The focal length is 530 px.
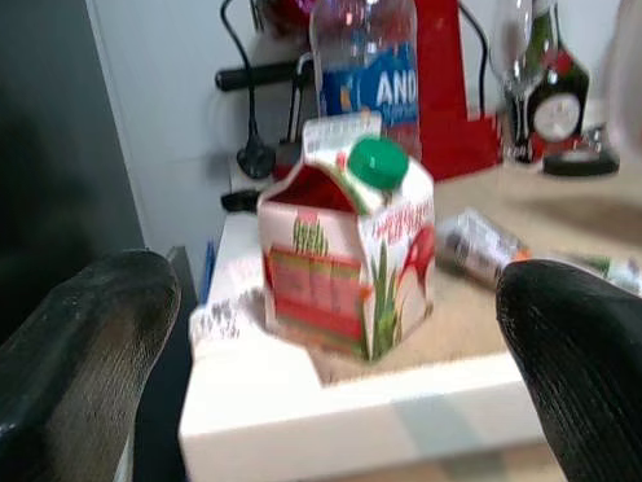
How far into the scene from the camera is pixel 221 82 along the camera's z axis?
621mm

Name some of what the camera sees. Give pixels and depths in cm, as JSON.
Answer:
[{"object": "carton", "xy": [354, 245], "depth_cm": 22.4}]

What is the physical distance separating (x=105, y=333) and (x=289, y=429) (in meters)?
0.166

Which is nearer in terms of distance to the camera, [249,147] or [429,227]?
[429,227]

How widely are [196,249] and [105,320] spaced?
73.6cm

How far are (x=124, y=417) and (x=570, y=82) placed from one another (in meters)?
0.709

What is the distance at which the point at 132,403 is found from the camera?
83mm

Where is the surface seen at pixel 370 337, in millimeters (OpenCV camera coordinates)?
(22, 43, 237)

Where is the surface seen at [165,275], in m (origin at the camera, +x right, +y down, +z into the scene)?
(-0.028, 0.006, 0.094)

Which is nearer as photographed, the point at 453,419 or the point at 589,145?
the point at 453,419

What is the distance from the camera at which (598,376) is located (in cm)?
7.1

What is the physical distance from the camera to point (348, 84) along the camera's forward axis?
0.305 meters

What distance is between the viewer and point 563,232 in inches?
14.23

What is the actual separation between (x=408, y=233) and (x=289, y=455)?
0.110 m

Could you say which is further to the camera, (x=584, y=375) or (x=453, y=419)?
(x=453, y=419)

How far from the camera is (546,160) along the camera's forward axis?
575mm

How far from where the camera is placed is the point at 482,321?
26.8 centimetres

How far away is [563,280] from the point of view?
0.084 meters
